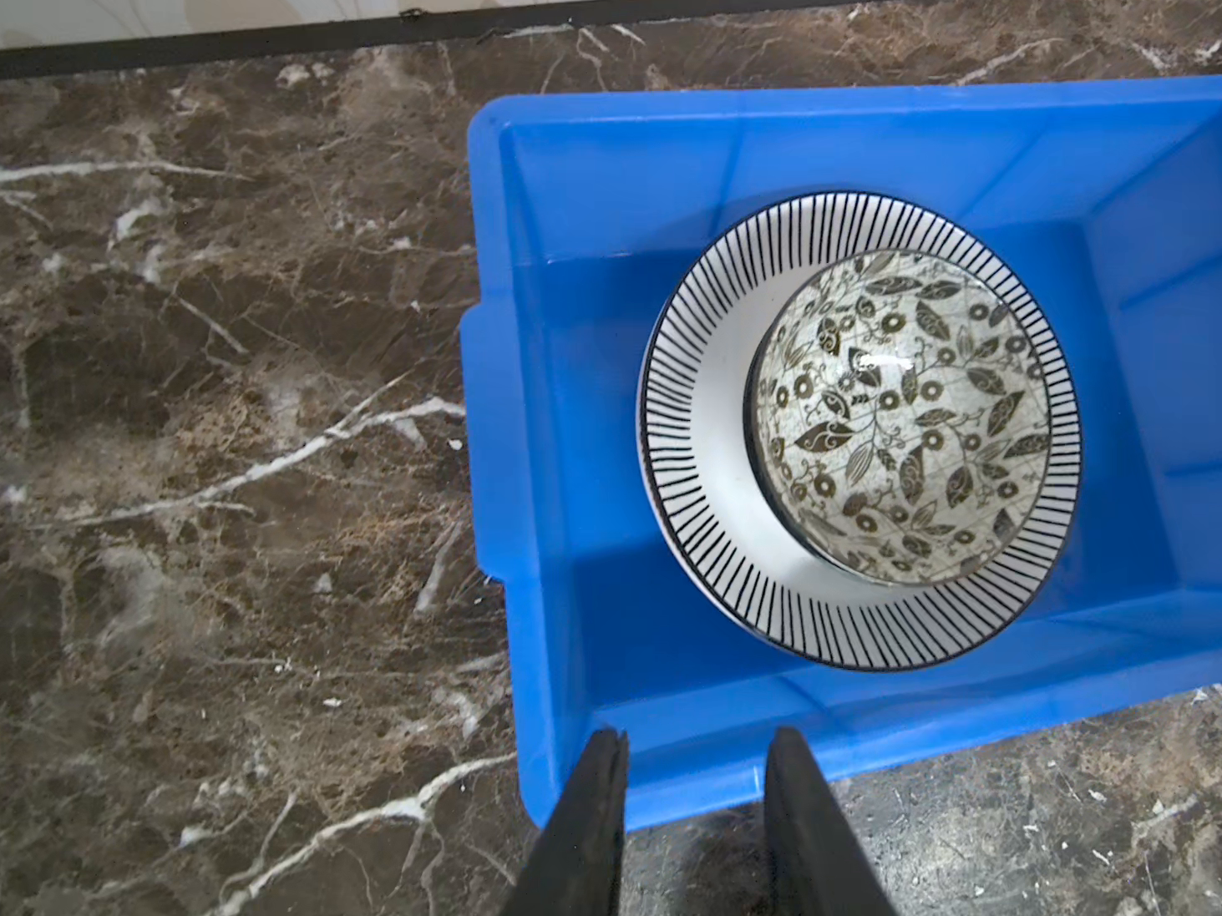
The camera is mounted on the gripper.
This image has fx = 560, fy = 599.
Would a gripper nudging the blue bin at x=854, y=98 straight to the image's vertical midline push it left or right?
left
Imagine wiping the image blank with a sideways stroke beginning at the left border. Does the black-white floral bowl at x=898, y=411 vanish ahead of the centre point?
no
